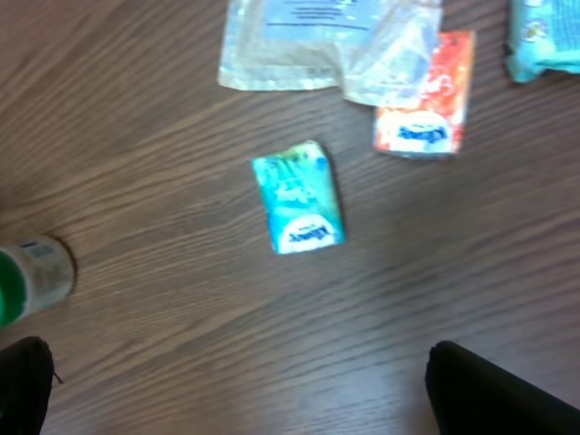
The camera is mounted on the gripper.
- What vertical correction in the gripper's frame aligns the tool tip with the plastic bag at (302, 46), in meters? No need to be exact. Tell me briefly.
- You'd move 0.07 m up.
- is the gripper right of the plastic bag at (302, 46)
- no
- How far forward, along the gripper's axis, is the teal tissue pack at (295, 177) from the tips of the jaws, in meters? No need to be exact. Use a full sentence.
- In the pointing direction, the distance still to close between the jaws and the teal tissue pack at (295, 177) is 0.18 m.
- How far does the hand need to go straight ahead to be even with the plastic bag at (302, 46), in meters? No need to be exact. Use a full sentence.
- The forward offset of the plastic bag at (302, 46) from the gripper's fingertips along the tool axis is 0.21 m.
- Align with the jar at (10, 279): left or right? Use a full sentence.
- In this image, the jar at (10, 279) sits on the gripper's left.
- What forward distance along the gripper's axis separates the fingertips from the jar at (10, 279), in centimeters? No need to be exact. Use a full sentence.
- The remaining forward travel before the fingers are even with the jar at (10, 279) is 19 cm.
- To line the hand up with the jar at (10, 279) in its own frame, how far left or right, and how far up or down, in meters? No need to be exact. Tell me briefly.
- Move the gripper 0.19 m left and 0.11 m down.
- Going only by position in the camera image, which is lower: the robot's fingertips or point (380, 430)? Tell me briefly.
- In the camera image, point (380, 430) appears lower than the robot's fingertips.
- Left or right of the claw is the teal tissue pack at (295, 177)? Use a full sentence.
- With the gripper as reference, the teal tissue pack at (295, 177) sits to the right.
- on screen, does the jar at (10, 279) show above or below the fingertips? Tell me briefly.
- In the photo, the jar at (10, 279) is above the fingertips.
